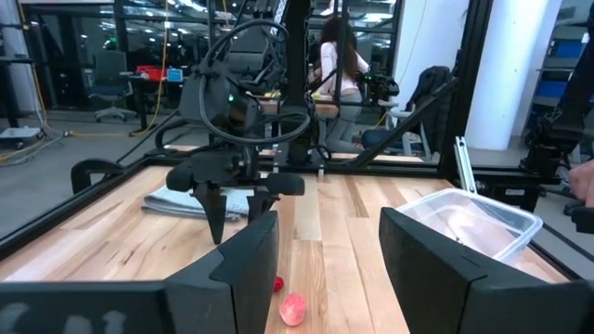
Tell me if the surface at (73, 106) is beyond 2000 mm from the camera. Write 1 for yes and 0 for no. 1
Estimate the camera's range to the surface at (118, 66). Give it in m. 3.994 m
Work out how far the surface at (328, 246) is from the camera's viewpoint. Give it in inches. 17.2 in
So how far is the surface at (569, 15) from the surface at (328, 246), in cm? 526.0 cm
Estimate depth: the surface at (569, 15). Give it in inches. 151.1 in
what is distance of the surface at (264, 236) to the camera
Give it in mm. 82 mm
